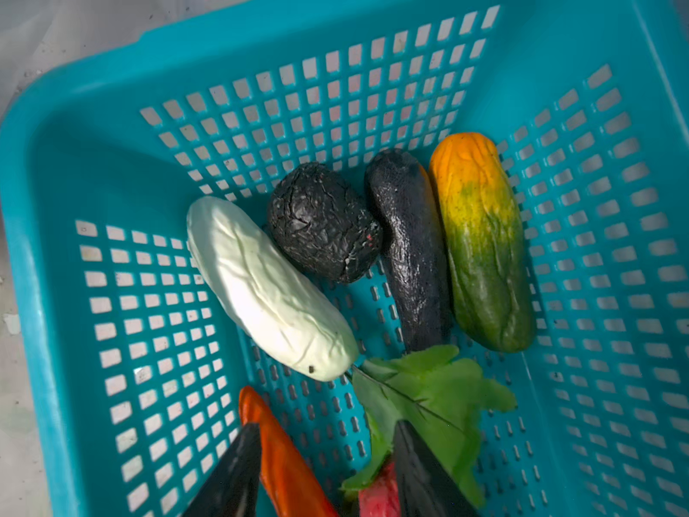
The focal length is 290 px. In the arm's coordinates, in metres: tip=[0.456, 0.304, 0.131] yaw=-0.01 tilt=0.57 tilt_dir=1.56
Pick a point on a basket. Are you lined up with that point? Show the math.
Basket: pixel (35, 224)
Going straight down, the gripper lands at: (319, 380)
Gap right in the picture ≈ -0.105 m
Gap up in the picture ≈ 0.068 m
Picture right, in the arm's axes = (cos(yaw), sin(yaw)) = (cos(-0.01), sin(-0.01)) = (1.000, -0.010)
Picture up, in the arm's axes = (-sin(yaw), cos(yaw)) = (0.010, 1.000)
Move = gap right × picture right + gap up × picture up = -0.105 × (1.000, -0.010) + 0.068 × (0.010, 1.000) = (-0.104, 0.069) m
New position = tip + move = (0.456, 0.304) + (-0.104, 0.069) = (0.352, 0.373) m
Length of the move = √((-0.104)² + 0.069²) = 0.125 m
Lined up (within 0.02 m)? 0.125 ≥ 0.02, so no
